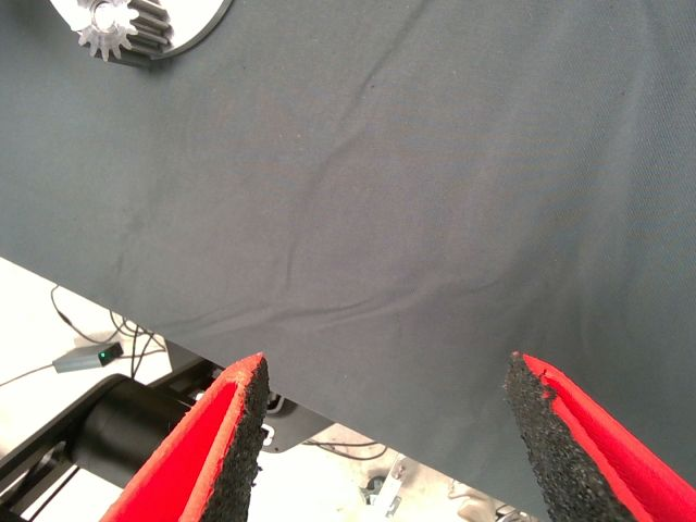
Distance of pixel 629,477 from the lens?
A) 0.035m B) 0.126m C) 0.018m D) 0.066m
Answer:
D) 0.066m
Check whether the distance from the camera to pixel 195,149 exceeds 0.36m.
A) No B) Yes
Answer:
A) No
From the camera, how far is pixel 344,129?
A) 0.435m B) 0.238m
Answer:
B) 0.238m
